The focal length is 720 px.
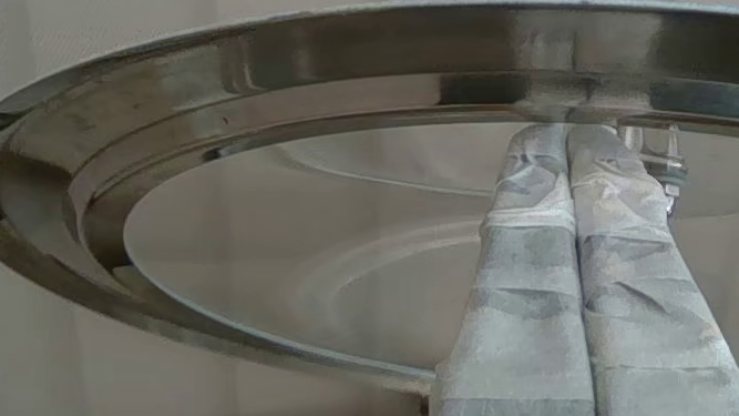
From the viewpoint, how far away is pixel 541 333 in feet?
0.281

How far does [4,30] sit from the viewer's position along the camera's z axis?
33.6 cm

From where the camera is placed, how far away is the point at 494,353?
3.30 inches

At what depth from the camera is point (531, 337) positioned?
0.279 ft

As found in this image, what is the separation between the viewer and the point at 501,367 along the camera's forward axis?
82mm

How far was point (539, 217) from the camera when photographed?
104mm

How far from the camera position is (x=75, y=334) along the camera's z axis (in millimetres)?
403

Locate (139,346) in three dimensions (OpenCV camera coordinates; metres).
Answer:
(-0.116, 0.072, 0.408)

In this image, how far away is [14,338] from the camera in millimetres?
401

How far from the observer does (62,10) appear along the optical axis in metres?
0.333
